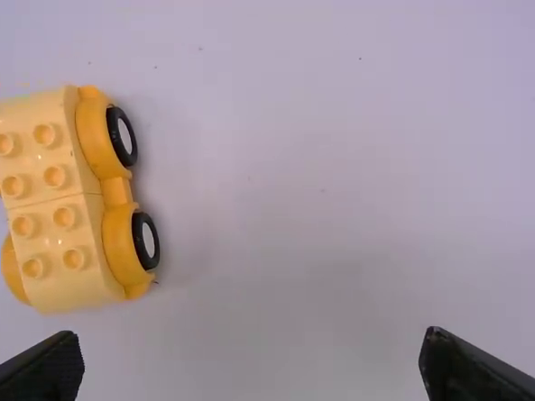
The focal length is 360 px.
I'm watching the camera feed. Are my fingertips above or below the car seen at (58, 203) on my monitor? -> below
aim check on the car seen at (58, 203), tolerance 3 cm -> no
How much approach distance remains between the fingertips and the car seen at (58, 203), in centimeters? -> 5.3
